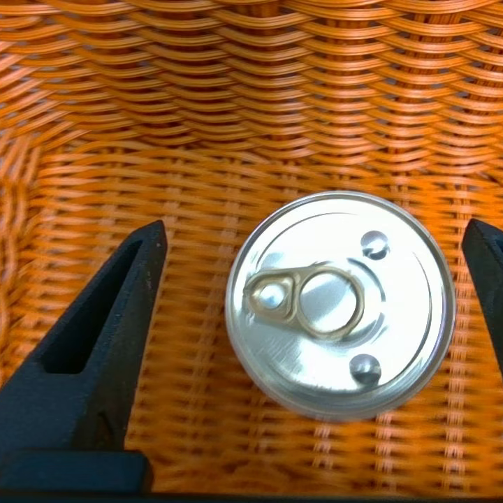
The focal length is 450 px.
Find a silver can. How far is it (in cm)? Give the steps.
Position in the image: (340, 303)
Edges: (288, 204), (390, 408)
Size in the image = sqrt((390 - 288)^2 + (408 - 204)^2) = 228 px
Real size ≈ 6.9 cm
Depth = focal length * real size / size in the image = 450 * 6.9 / 228 = 13.6 cm
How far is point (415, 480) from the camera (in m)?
0.165
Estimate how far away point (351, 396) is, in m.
0.134
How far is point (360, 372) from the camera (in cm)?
13.5
